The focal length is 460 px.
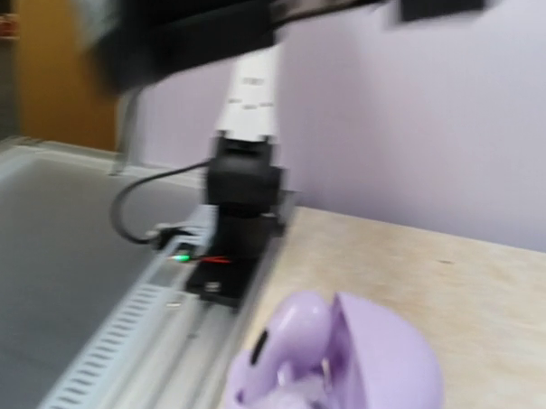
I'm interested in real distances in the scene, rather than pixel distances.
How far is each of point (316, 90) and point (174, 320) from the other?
0.408m

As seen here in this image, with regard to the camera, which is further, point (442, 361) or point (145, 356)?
point (442, 361)

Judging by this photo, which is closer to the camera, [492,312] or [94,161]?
[492,312]

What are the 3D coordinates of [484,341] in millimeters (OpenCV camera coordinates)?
(231, 150, 467)

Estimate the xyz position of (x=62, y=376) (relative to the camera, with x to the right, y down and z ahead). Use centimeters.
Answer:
(-18.1, 14.8, 36.3)

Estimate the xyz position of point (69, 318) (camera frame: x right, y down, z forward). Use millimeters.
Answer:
(-202, 113, 427)

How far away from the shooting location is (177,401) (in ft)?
1.181

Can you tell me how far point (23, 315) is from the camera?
419 mm

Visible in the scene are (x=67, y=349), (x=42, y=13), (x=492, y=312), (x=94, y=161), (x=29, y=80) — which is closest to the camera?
(x=67, y=349)

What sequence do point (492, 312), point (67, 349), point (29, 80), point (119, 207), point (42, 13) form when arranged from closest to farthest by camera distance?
point (67, 349) < point (492, 312) < point (119, 207) < point (42, 13) < point (29, 80)

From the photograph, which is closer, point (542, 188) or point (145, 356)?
point (145, 356)

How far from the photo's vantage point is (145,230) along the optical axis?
596 millimetres

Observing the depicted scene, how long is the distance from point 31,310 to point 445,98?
1.989 feet

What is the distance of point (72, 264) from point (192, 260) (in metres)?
0.141

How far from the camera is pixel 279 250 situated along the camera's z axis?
0.594 metres

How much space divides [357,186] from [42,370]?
1.746ft

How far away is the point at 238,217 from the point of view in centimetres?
51.8

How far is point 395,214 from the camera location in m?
0.743

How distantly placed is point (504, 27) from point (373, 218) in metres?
0.358

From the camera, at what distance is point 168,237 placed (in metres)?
0.587

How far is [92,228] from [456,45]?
22.17 inches

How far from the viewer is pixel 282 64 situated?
680 mm

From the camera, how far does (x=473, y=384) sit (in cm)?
40.8
